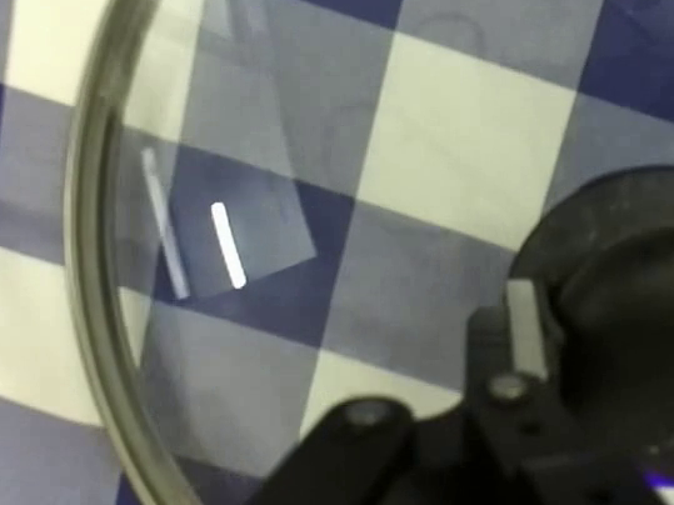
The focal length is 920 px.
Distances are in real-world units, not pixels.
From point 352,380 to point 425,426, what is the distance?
0.367 feet

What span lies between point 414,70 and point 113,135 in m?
0.069

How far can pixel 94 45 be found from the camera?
21.1 centimetres

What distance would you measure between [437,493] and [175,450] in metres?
0.148

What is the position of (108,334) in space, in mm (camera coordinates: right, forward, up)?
(-51, 224, -19)

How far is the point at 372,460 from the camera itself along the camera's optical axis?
11.0cm

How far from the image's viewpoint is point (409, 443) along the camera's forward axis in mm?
114

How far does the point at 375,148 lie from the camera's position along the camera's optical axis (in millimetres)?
217

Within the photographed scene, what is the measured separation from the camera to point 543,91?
204 mm

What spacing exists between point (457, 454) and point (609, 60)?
0.115 meters

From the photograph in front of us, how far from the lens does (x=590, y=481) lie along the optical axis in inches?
3.78

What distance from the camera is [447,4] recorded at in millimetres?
204

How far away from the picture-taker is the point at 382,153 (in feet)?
0.712

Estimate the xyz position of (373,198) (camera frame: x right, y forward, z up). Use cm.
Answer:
(0.9, 22.1, 1.3)

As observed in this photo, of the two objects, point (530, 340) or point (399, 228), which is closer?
point (530, 340)

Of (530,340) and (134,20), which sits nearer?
(530,340)

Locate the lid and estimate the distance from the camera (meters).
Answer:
[475, 125], 0.210 meters
